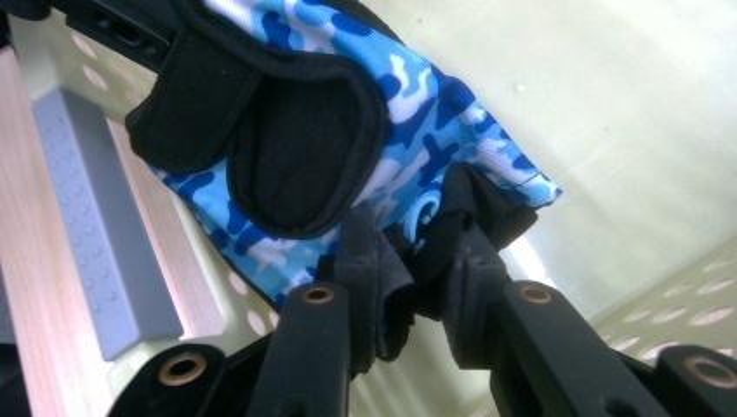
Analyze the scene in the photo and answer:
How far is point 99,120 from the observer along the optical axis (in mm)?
110

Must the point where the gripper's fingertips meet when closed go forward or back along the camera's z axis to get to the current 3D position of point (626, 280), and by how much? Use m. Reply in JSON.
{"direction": "forward", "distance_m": 0.027}

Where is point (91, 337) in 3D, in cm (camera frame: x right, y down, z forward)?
(-12.7, 5.9, 17.2)

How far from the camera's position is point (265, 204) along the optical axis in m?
0.09

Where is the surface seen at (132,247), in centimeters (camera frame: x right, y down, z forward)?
(-5.8, 1.0, 9.3)

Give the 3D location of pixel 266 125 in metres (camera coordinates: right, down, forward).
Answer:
(-0.023, -0.019, 0.088)

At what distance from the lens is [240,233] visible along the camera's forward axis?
0.09 meters

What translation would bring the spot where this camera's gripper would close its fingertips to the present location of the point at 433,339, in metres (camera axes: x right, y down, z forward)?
(0.017, 0.044, 0.033)

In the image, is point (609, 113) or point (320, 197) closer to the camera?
point (320, 197)

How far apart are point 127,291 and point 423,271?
0.218ft

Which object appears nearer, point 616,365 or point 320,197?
point 616,365

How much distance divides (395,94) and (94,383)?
0.18 meters

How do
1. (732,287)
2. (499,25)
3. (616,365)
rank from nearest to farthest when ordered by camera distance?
(616,365) → (732,287) → (499,25)

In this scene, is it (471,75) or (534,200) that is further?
(471,75)

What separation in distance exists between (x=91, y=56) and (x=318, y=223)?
0.11 m

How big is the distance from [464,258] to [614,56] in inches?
5.88

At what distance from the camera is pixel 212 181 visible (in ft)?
0.30

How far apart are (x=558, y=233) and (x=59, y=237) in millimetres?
235

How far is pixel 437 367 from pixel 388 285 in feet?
0.27

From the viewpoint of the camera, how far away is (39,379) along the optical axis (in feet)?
0.56

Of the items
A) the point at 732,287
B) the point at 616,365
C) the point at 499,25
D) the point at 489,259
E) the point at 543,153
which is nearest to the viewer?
the point at 616,365

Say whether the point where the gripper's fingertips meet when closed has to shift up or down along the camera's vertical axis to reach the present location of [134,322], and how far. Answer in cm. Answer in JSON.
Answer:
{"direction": "down", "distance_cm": 1.8}

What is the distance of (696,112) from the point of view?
15.3cm

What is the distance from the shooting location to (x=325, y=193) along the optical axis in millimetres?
89

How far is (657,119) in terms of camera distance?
15.5 centimetres

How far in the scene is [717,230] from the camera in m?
0.14

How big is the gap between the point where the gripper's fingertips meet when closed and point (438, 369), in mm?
65
